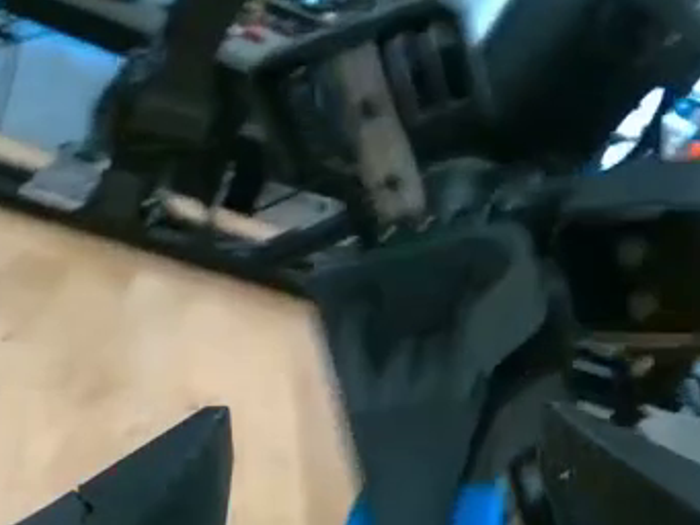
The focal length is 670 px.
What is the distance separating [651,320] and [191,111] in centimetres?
46.6

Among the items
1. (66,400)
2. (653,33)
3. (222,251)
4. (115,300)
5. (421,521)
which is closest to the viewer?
(421,521)

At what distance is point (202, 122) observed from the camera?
584 mm

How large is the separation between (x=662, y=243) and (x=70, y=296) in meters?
0.421

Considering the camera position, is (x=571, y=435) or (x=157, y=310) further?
(x=157, y=310)

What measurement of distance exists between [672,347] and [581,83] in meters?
0.093

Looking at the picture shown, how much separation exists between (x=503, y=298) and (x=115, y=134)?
0.501 m

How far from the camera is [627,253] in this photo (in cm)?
18.9

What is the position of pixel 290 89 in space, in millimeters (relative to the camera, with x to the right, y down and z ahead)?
(-16, -45, 179)

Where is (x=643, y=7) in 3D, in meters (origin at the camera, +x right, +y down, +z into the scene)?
(0.091, -0.079, 0.217)

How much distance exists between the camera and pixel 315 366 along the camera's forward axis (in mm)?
535

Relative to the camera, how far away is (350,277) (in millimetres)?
173

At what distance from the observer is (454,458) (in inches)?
5.33

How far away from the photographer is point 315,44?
0.167 meters

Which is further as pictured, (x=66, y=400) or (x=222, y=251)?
(x=222, y=251)

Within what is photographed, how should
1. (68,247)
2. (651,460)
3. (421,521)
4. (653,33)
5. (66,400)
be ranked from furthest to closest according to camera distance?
(68,247) > (66,400) > (653,33) > (421,521) > (651,460)

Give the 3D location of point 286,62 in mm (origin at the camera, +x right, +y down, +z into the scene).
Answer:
(-16, -50, 171)

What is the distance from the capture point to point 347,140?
0.179 metres

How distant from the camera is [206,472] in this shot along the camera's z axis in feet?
0.284

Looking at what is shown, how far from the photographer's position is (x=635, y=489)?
7.8 centimetres

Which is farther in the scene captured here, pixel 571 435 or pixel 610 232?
pixel 610 232

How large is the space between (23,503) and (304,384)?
0.236 metres

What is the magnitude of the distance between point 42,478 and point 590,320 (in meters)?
0.273
